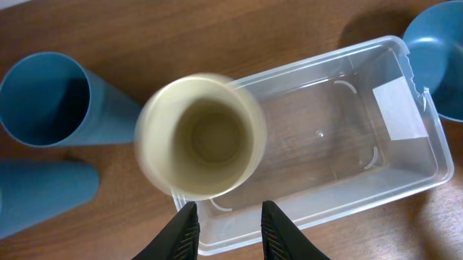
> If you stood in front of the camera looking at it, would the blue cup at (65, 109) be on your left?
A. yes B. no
B.
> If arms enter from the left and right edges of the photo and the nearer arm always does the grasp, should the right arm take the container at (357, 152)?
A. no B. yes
B.
